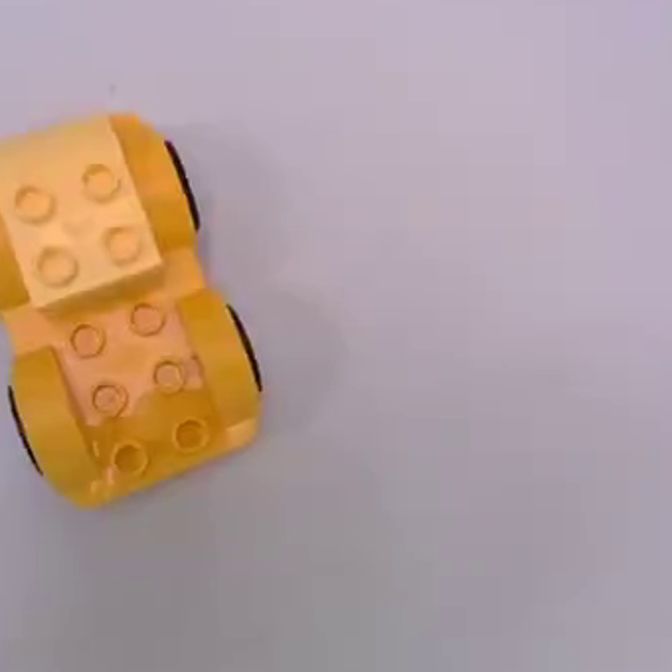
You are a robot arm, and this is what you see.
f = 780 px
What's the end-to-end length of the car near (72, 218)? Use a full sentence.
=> The longest side of the car near (72, 218) is approximately 9.2 cm.
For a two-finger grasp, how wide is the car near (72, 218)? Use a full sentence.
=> Measured across, the car near (72, 218) comes to 5.1 cm.
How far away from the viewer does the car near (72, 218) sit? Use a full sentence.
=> The camera depth at the car near (72, 218) is 18.2 cm.
